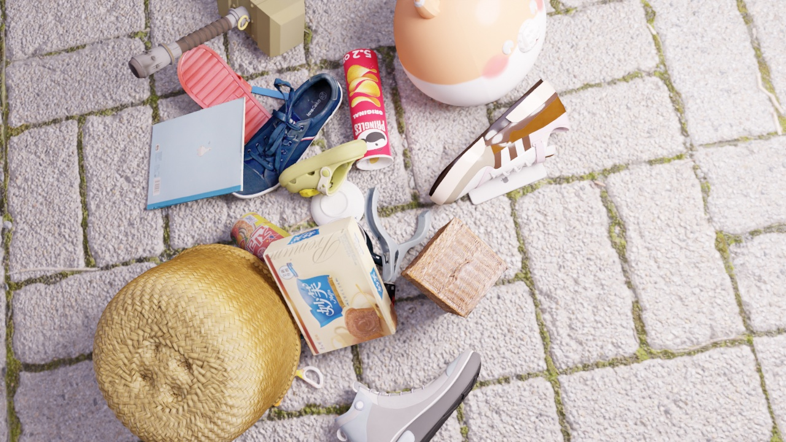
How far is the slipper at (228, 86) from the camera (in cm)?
111.5
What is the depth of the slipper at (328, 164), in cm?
102.7
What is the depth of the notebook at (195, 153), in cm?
107.2
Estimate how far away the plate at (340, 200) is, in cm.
106.0
